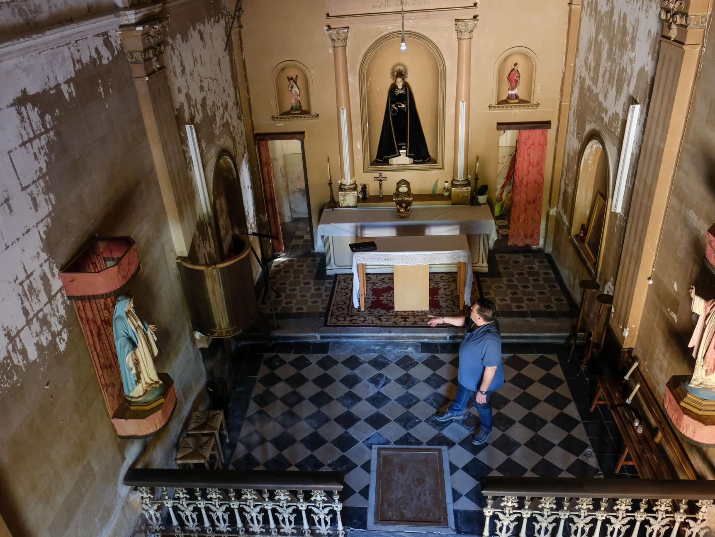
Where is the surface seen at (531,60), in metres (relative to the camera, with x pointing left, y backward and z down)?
(-2.94, -9.66, -3.53)

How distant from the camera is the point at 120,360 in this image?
4.41 m

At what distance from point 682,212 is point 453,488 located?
11.7ft

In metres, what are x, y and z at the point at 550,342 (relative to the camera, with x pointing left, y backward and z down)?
(-2.82, -8.36, 1.08)

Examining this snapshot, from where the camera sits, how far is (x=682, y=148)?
5.41 meters

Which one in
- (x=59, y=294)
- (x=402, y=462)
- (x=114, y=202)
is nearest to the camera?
(x=59, y=294)

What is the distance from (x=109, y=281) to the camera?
412 centimetres

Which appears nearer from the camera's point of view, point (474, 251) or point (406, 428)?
point (406, 428)

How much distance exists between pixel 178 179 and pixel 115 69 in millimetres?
1436

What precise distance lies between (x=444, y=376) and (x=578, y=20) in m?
5.98

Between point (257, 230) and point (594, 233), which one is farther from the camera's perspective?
point (257, 230)

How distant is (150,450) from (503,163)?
1034 centimetres

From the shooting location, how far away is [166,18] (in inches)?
232

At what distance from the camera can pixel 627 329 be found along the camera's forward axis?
6475 mm

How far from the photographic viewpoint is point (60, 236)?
167 inches

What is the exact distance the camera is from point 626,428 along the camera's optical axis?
608cm

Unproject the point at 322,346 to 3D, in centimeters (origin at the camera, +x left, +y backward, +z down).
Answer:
(53, -853, 118)

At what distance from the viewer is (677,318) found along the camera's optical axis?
5.45 m

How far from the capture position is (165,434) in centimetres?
599

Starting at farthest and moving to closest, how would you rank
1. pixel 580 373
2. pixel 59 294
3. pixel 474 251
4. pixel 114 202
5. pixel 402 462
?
1. pixel 474 251
2. pixel 580 373
3. pixel 402 462
4. pixel 114 202
5. pixel 59 294

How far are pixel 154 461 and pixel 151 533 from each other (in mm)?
746

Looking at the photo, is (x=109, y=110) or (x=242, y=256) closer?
(x=109, y=110)

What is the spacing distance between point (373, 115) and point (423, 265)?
11.2 feet
